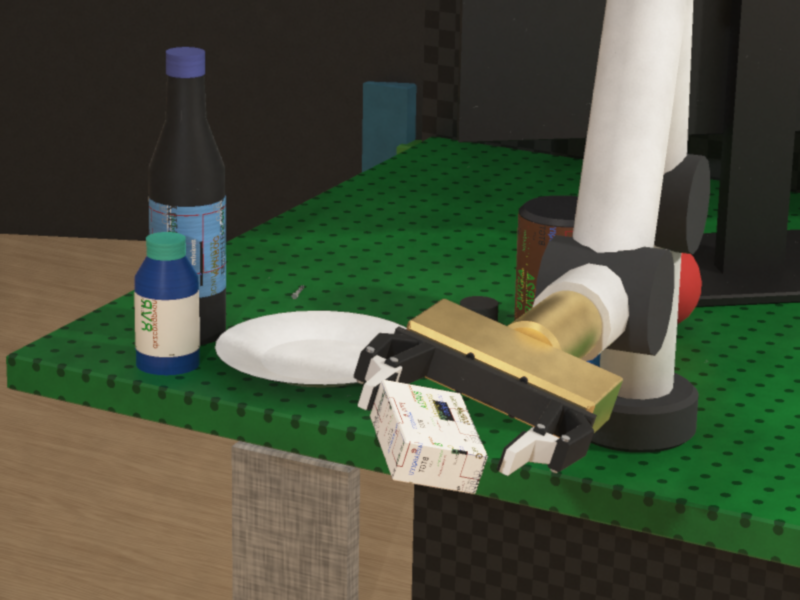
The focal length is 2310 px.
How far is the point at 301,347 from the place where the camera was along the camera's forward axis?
1.823 m

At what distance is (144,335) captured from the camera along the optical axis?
1.767 metres

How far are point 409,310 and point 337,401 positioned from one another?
0.211 metres

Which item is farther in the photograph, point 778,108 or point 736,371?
point 778,108

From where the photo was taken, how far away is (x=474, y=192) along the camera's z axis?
2.244m

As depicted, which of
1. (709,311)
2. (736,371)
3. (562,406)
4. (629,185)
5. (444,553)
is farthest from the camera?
(444,553)

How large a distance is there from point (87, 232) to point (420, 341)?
378.6cm

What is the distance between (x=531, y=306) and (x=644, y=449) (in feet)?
0.731

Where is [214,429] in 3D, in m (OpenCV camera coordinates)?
(-0.139, 0.097, 1.735)

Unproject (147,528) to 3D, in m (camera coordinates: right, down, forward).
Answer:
(-0.399, 0.361, 3.657)

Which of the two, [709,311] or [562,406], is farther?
[709,311]

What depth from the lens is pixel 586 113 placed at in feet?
6.398

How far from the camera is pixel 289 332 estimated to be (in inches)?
72.51

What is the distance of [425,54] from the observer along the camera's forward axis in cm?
240.9

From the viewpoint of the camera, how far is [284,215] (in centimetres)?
216.2

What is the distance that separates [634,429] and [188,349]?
1.177 feet

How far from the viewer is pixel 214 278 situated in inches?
71.84

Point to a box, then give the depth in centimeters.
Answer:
(428, 437), 120.0 centimeters
